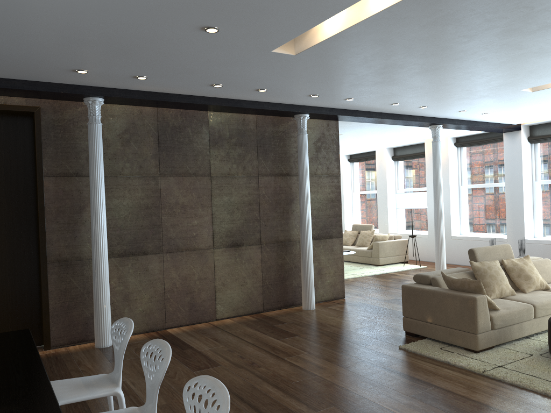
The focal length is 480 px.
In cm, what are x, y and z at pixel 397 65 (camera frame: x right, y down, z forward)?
(128, -148, 501)

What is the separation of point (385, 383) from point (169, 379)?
1.95m

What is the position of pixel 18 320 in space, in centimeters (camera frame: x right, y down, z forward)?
(-300, 133, 556)

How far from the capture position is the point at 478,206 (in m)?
11.0

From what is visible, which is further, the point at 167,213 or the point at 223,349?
the point at 167,213

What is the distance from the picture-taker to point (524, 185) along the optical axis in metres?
9.71

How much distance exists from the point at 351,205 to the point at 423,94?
838cm

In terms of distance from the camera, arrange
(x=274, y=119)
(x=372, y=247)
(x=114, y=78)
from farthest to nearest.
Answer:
1. (x=372, y=247)
2. (x=274, y=119)
3. (x=114, y=78)

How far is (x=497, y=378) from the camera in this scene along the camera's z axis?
4117 millimetres

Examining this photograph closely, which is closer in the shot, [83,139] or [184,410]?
[184,410]

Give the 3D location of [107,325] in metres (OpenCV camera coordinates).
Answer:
(-1.96, 1.39, 5.55)

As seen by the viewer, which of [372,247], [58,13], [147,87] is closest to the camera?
[58,13]

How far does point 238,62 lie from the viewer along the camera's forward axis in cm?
471

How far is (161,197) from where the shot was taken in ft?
20.4

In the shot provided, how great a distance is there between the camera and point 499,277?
18.4 feet

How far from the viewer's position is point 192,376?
14.7 ft

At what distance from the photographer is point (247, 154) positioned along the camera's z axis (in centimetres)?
690

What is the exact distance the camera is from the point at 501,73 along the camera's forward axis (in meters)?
5.51

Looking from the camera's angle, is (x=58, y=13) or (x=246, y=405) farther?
(x=246, y=405)

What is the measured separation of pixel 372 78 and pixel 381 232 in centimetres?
819

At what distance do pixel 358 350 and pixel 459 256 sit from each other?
6.91 meters

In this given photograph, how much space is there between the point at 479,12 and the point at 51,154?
184 inches

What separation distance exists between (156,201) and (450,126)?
563cm
